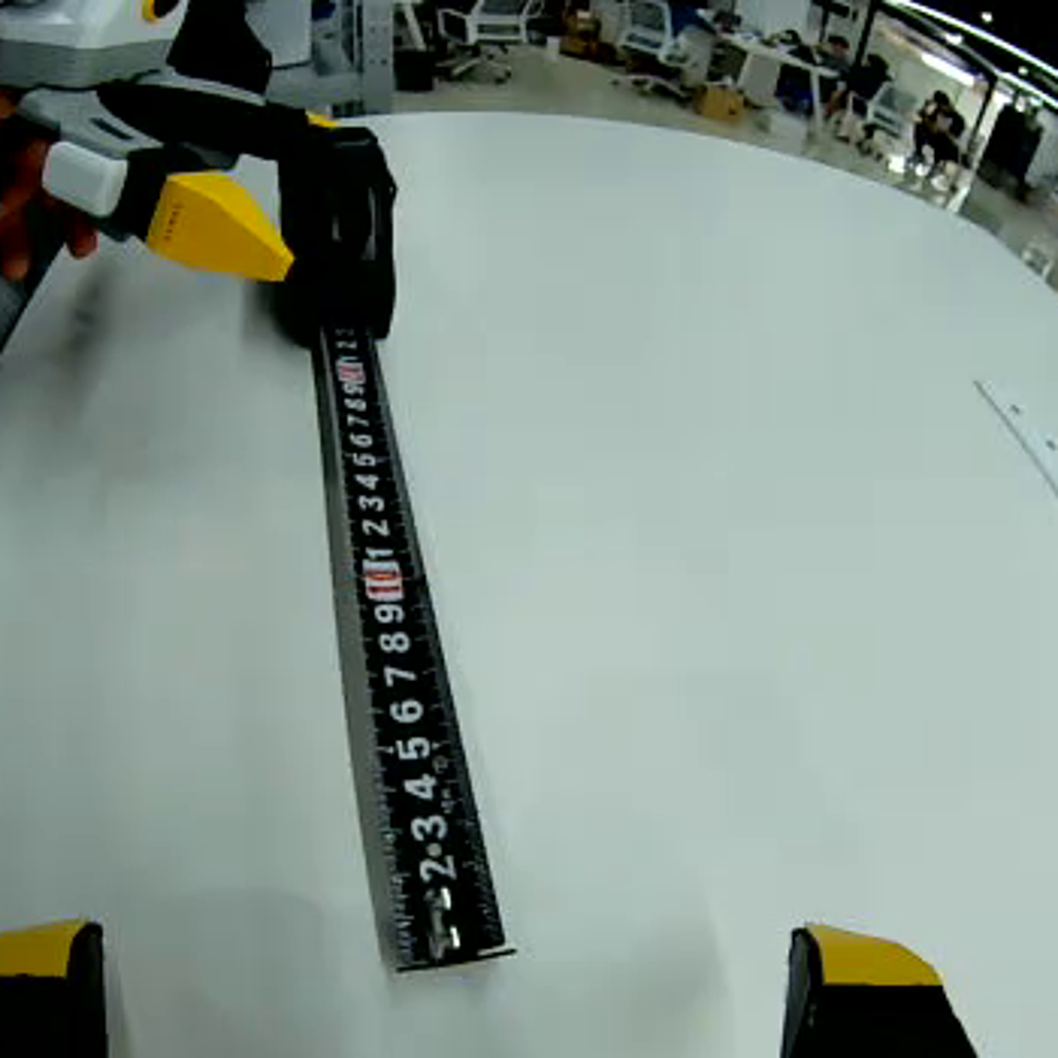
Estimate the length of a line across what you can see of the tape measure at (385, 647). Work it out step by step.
Physical span ~ 2.8 cm
Edges: (342, 657), (437, 636)
Span in pixels = sqrt((437 - 342)**2 + (657 - 636)**2) = 97 px
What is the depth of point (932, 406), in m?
0.267
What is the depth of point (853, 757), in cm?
16.9
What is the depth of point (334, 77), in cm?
83.1
